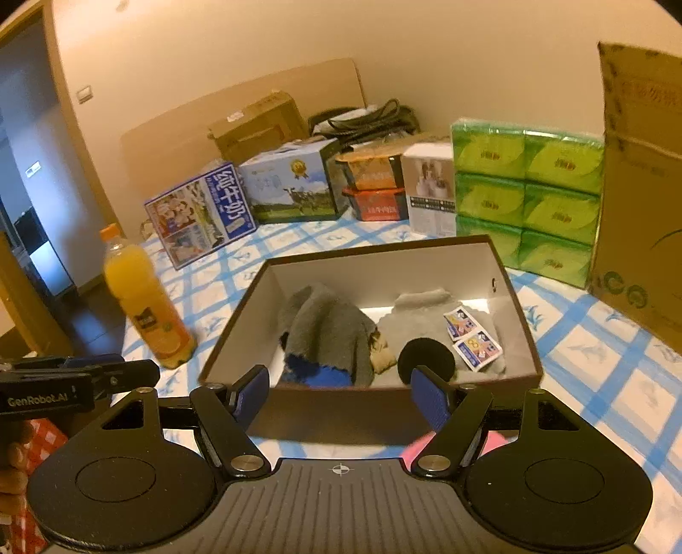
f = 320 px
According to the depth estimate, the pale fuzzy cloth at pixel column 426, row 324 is 45.6 centimetres from the camera.
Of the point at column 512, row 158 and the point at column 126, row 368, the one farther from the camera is the point at column 512, row 158.
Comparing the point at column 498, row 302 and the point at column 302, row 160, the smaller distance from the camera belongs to the point at column 498, row 302.
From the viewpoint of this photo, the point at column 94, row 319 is 190.9 centimetres away.
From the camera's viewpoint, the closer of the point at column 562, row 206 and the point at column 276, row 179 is the point at column 562, row 206.
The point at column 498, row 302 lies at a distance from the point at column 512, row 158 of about 23.9 centimetres.
